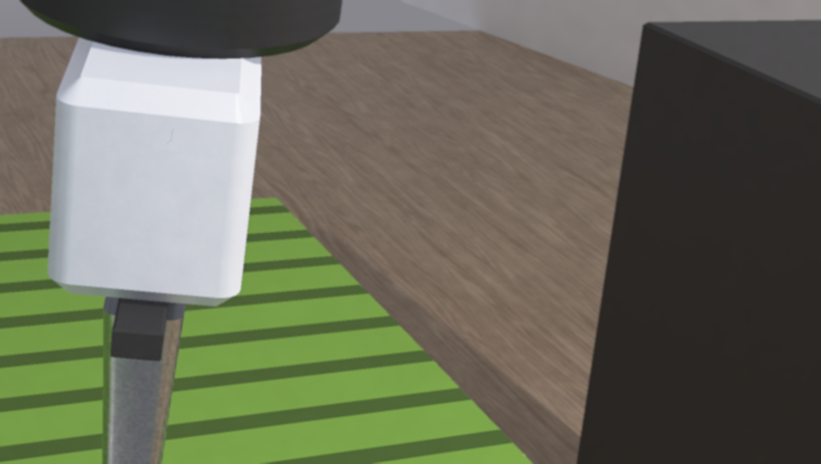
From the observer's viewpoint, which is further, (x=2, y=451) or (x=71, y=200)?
(x=2, y=451)

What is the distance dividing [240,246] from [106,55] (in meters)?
0.042

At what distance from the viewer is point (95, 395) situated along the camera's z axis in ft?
2.807

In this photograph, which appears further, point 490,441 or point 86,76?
point 490,441

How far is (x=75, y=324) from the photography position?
37.10 inches

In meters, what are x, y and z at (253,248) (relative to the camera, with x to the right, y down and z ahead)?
(-0.118, 0.013, 1.089)

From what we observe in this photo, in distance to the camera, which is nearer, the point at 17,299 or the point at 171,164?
the point at 171,164

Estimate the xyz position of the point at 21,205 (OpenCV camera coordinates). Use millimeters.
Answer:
(-836, -57, 3131)

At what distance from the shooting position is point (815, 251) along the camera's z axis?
55.05 inches

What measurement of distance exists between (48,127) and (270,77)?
0.811 m

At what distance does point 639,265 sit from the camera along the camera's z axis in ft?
5.504

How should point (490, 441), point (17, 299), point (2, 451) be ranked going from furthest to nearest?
point (17, 299) > point (490, 441) > point (2, 451)

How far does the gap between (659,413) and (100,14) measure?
1.464 meters

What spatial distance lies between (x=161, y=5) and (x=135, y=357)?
62 millimetres

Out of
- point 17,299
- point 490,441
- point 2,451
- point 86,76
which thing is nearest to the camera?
point 86,76

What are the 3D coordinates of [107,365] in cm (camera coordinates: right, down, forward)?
(-5.8, 2.6, 27.8)

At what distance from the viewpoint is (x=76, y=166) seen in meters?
0.250

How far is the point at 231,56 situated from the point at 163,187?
30 mm

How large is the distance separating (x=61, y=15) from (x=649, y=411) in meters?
1.479

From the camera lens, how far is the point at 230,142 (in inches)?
9.87

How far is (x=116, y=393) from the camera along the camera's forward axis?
280 mm

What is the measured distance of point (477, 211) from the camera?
11.016 ft

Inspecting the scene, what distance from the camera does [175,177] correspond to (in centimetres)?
25.2
